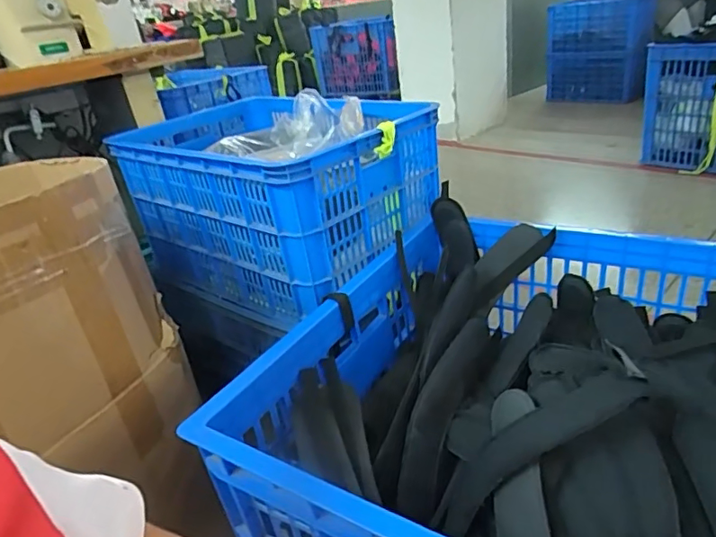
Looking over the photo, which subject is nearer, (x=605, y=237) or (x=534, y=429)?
(x=534, y=429)

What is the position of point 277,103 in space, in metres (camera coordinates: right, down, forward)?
(-0.192, -0.396, 1.274)

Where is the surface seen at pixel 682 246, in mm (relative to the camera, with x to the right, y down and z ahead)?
(489, -34, 762)

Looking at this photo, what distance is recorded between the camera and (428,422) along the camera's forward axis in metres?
0.755

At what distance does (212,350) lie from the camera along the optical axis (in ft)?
3.818

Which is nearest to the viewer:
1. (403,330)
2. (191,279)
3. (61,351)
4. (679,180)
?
(61,351)

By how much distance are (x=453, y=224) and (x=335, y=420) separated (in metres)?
0.387

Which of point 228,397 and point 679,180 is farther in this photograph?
point 679,180

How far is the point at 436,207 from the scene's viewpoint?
91.9cm

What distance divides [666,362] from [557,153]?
1.787m

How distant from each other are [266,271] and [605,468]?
595 millimetres

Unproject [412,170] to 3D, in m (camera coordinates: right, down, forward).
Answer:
(0.102, -0.183, 0.971)

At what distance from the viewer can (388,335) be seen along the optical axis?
0.902 meters

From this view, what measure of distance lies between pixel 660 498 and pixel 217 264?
809 millimetres

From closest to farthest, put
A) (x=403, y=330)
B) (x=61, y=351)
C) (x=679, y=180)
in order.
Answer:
1. (x=61, y=351)
2. (x=403, y=330)
3. (x=679, y=180)

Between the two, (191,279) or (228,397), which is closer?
(228,397)

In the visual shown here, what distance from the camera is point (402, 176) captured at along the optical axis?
0.937 meters

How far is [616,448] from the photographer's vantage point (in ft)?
2.090

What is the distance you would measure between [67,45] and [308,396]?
0.951 m

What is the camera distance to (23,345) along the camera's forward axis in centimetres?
57.6

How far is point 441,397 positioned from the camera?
0.778 m

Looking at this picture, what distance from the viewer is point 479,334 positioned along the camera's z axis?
2.666 ft
